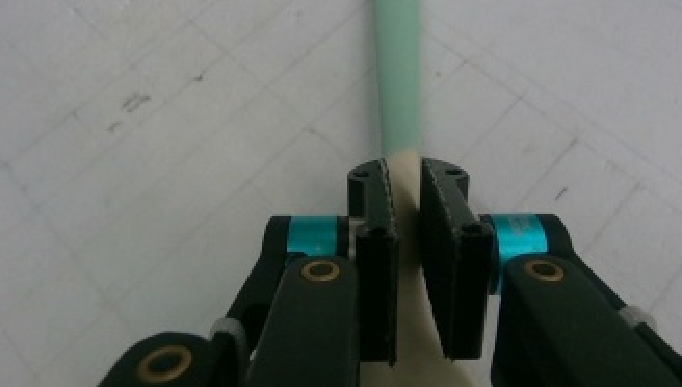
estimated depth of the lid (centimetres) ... Not in the image
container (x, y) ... Not in the image
measured depth of the green-handled spatula (centimetres) ... 14
pixel x=633, y=236 or pixel x=263, y=313 nearer camera ... pixel x=263, y=313
